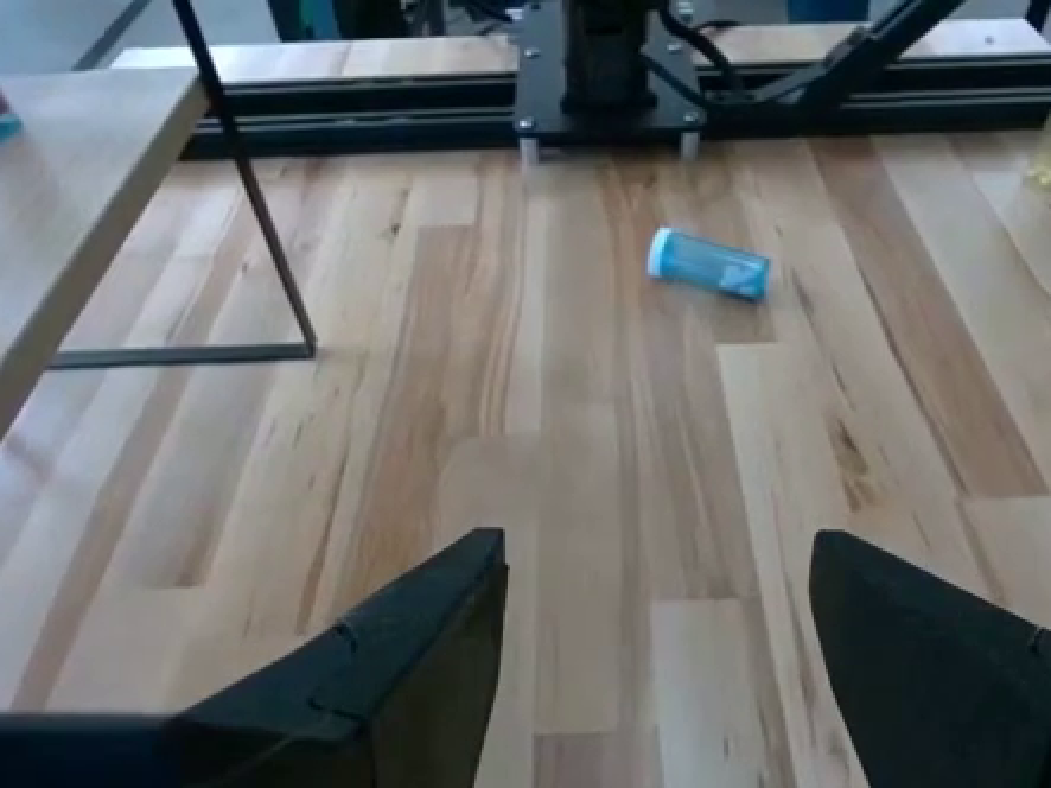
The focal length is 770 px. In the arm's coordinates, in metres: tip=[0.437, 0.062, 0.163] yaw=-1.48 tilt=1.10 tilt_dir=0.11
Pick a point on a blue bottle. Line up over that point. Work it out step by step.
Blue bottle: at (722, 269)
Going straight down, the gripper lands: below the picture
Gap right in the picture ≈ 0.047 m
Gap up in the picture ≈ 0.283 m
Picture right, in the arm's axes = (cos(yaw), sin(yaw)) = (cos(-1.48), sin(-1.48)) = (0.091, -0.996)
Picture up, in the arm's axes = (-sin(yaw), cos(yaw)) = (0.996, 0.091)
Move = gap right · picture right + gap up · picture up = 0.047 · (0.091, -0.996) + 0.283 · (0.996, 0.091) = (0.286, -0.021) m
New position = tip + move = (0.437, 0.062) + (0.286, -0.021) = (0.723, 0.041) m
Distance to move = √(0.286² + (-0.021)²) = 0.287 m
Already lined up (within 0.02 m)? 0.287 ≥ 0.02, so no
